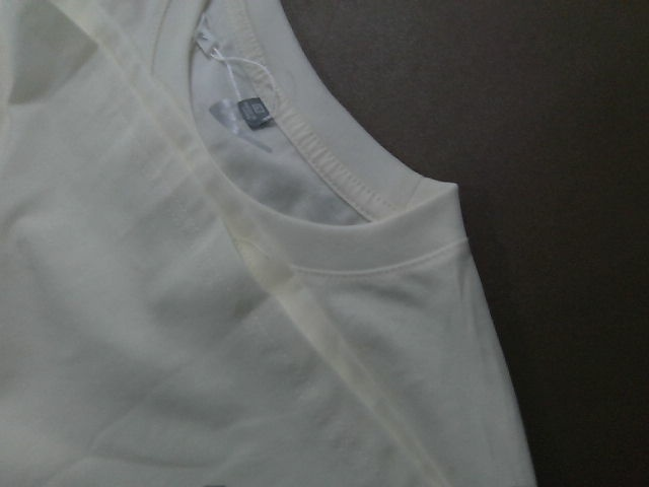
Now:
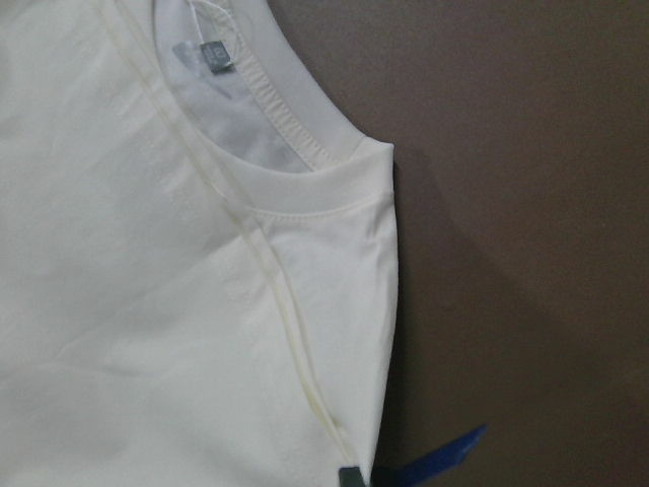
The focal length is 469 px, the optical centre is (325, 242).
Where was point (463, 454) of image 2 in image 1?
out of view
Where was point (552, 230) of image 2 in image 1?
out of view
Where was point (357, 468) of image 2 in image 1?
out of view
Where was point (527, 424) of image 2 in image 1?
out of view
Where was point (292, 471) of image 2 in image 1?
out of view
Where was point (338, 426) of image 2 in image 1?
out of view
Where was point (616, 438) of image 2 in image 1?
out of view
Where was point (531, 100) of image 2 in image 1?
out of view
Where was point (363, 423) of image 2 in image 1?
out of view
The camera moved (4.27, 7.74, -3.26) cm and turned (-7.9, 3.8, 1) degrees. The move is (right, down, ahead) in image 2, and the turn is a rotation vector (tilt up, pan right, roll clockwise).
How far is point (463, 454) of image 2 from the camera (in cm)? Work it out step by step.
In image 1: out of view, so can't triangulate
Depth by eye ≈ 21.2 cm
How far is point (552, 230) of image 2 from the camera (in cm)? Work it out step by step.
In image 1: out of view, so can't triangulate
Depth by eye ≈ 20.9 cm
